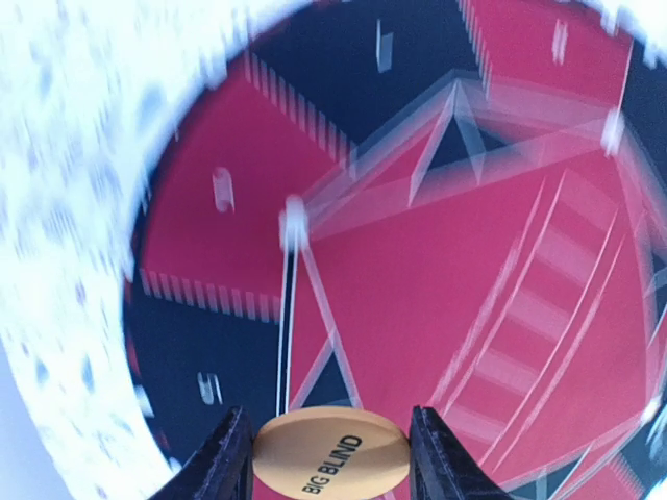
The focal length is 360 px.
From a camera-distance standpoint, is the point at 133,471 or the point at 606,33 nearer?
the point at 606,33

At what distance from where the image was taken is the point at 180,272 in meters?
0.192

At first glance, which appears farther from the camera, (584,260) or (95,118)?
(95,118)

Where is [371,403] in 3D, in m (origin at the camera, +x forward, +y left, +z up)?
(0.186, -0.023, -0.089)

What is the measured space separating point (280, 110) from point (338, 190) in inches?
2.15

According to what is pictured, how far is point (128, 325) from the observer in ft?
0.645

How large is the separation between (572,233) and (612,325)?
6.9cm

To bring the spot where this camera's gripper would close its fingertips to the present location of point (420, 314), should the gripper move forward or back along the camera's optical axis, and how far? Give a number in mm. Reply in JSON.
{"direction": "forward", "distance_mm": 88}

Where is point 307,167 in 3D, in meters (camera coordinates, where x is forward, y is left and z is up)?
(0.184, 0.012, 0.041)

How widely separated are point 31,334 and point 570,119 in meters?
0.410

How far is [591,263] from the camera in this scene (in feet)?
0.564

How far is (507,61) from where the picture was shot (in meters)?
0.172

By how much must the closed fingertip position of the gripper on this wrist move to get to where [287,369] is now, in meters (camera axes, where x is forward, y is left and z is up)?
(0.095, 0.024, -0.017)

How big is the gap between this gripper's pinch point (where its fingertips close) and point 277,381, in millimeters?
104

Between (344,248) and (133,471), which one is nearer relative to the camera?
(344,248)

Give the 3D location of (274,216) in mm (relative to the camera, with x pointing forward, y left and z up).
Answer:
(186, 29, 15)

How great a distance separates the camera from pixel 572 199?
0.564 feet

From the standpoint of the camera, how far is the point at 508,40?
171mm

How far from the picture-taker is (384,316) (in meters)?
0.183

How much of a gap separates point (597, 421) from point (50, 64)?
48.7 cm

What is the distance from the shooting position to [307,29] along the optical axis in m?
0.181

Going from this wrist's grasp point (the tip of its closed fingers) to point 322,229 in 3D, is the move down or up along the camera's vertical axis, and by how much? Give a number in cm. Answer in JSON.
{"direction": "up", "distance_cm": 6.0}

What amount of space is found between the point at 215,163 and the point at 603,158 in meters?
0.232

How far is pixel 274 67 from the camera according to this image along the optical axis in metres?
0.183

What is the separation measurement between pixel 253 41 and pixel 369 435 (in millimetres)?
206
